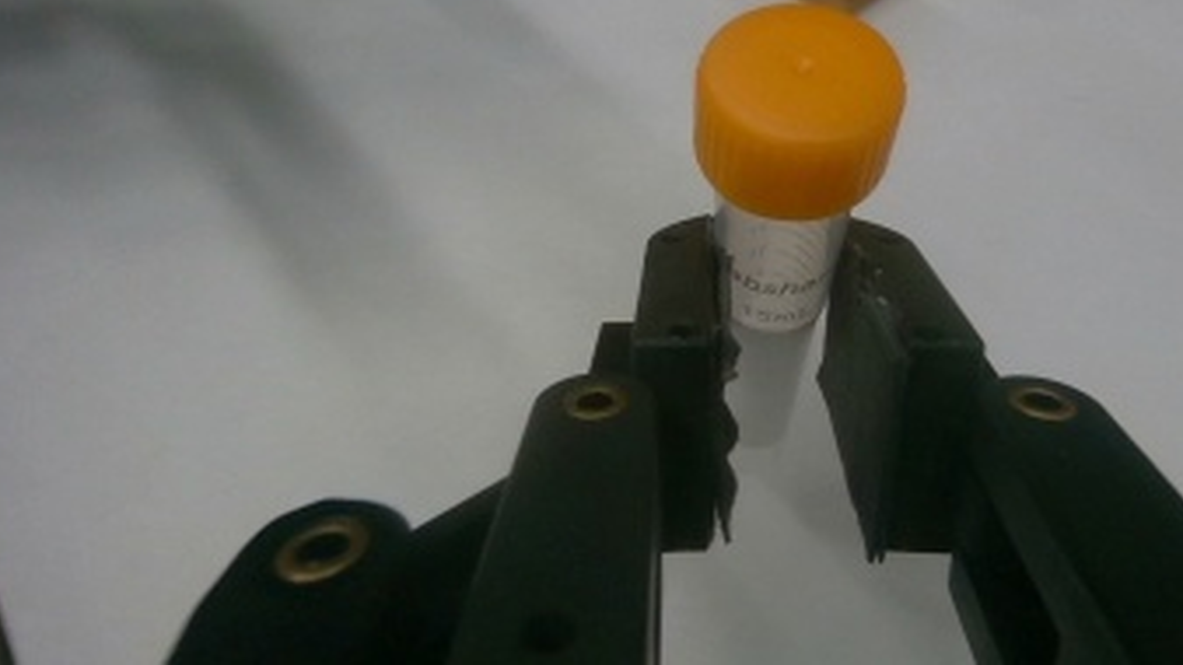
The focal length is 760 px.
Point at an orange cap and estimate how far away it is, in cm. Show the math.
Position in the image: (799, 78)
Opposite edges: (794, 219), (805, 6)
Span in the image = sqrt((805 - 794)**2 + (219 - 6)**2) = 213 px
Real span ~ 1.9 cm
Distance = focal length * real span / span in the image = 760 * 1.9 / 213 = 6.8 cm
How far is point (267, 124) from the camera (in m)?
0.277
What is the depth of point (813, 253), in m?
0.082
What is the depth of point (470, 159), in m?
0.268
